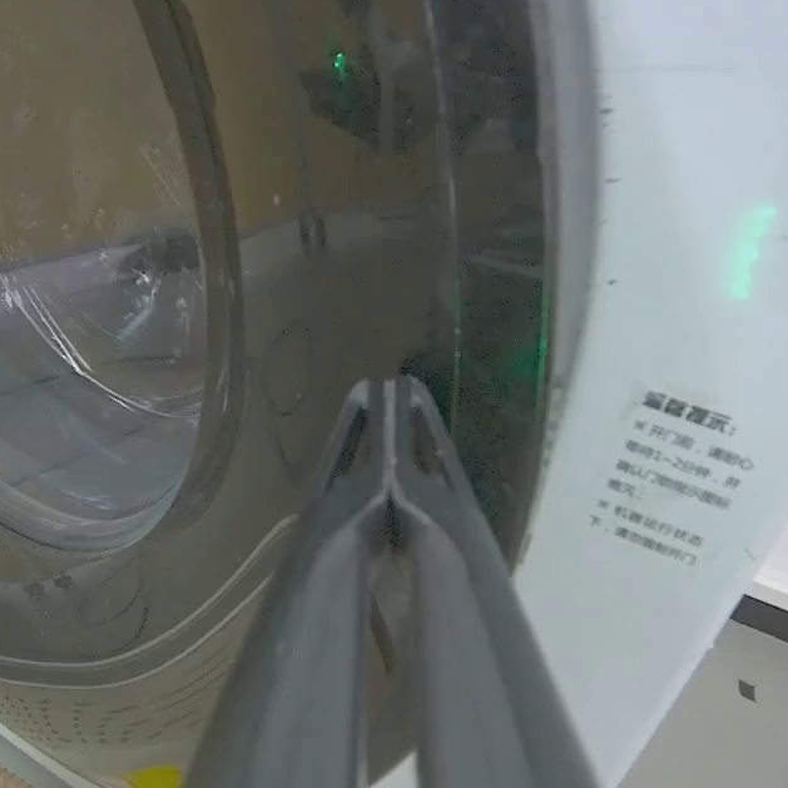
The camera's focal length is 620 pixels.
The width across the sticker located at <679, 465> works out to 31 mm.
